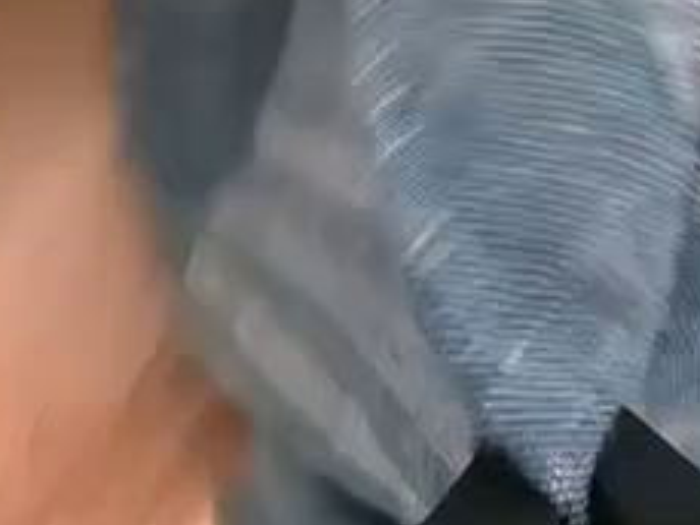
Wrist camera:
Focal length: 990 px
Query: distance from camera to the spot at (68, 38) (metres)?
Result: 0.283
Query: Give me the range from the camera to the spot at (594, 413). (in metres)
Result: 0.092
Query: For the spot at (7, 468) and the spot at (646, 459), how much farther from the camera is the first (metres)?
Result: 0.183
